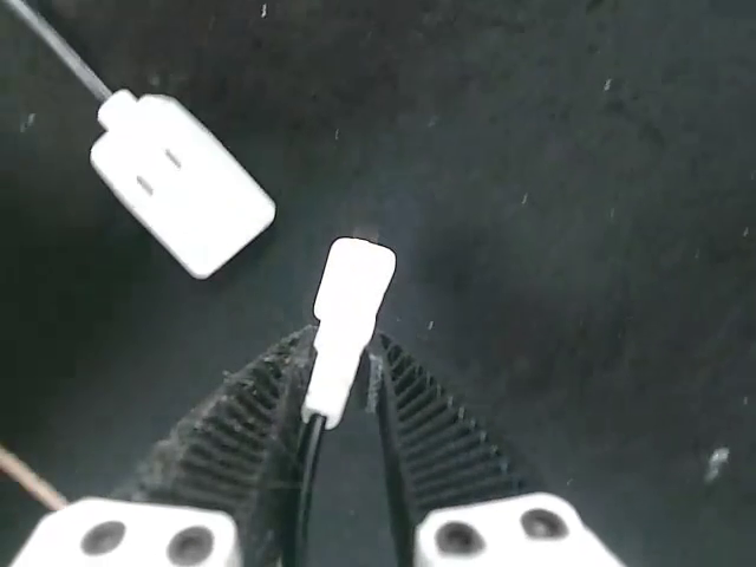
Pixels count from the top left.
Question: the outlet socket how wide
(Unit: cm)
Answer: About 3.3 cm

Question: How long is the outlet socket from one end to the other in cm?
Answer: About 5.7 cm

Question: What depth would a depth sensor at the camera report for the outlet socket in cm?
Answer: About 15.5 cm

